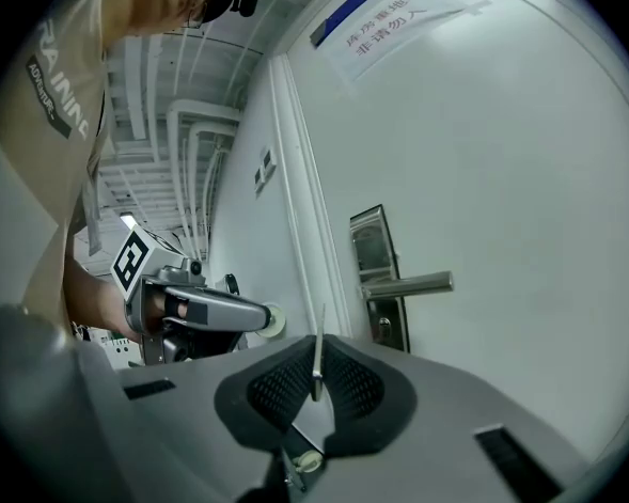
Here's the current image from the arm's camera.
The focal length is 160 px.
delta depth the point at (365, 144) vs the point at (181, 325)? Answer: 11.3 cm
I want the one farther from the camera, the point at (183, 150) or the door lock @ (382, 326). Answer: the point at (183, 150)
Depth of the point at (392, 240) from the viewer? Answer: 23.8 cm
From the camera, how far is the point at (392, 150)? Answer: 21.9 cm
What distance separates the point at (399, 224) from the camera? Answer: 22.7 cm
